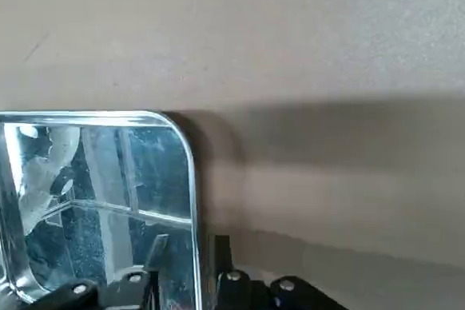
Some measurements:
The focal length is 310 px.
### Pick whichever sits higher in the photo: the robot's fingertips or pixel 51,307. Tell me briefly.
The robot's fingertips are higher in the photo.

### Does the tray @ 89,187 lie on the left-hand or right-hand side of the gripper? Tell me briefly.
The tray @ 89,187? left.

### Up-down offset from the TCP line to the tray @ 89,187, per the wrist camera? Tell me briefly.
0.5 inches up in the tool frame.

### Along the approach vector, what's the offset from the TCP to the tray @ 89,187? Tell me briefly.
2.6 inches.

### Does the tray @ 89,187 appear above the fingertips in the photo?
Yes.

